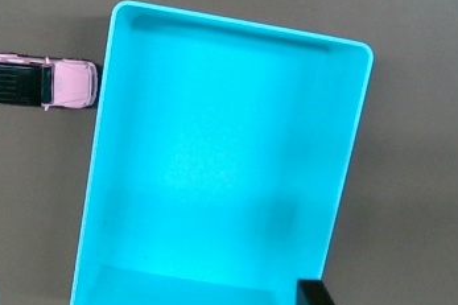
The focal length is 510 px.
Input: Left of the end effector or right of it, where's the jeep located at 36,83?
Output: Left.
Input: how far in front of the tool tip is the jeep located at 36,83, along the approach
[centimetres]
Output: Around 30.0 centimetres to go.
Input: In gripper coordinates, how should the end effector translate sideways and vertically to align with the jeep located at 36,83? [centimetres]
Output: Move the gripper 11.8 centimetres to the left and 4.3 centimetres up.
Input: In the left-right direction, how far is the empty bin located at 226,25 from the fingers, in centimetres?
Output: Close to 5.4 centimetres to the right.
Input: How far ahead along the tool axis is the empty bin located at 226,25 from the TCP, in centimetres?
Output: Roughly 33.7 centimetres.
